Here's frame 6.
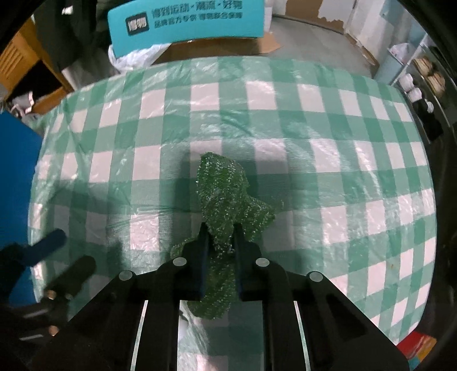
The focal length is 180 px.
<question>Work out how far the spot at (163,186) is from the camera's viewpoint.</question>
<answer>Around 15.6cm.</answer>
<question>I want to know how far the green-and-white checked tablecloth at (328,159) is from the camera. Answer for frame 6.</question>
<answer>Around 15.2cm.</answer>
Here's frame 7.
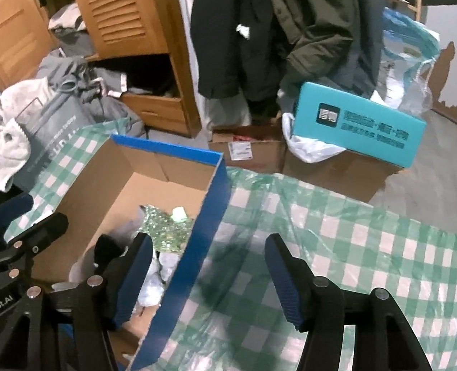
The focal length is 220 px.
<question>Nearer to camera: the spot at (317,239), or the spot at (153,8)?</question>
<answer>The spot at (317,239).</answer>
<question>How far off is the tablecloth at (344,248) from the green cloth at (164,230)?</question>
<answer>Around 28.1cm.</answer>
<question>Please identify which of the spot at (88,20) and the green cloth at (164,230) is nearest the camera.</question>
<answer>The green cloth at (164,230).</answer>
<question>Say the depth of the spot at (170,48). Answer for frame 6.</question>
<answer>Around 29.8cm.</answer>
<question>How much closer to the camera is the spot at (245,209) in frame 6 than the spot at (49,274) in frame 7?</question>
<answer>13.2cm.</answer>
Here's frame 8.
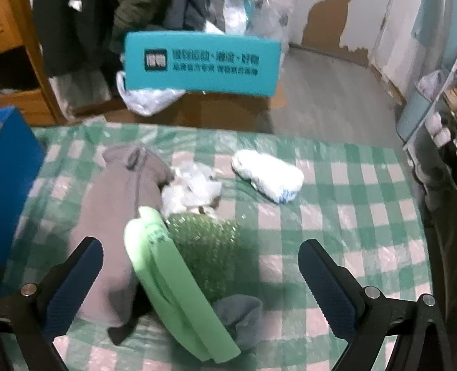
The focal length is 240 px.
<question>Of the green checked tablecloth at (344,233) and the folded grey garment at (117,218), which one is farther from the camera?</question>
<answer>The green checked tablecloth.</answer>
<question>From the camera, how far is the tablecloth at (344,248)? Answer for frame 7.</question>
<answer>Around 31.8cm.</answer>
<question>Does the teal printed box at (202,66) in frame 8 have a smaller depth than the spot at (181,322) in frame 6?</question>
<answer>No.</answer>
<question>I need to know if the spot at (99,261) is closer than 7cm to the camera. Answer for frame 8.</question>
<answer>No.</answer>
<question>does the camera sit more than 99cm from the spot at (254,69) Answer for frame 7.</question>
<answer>No.</answer>
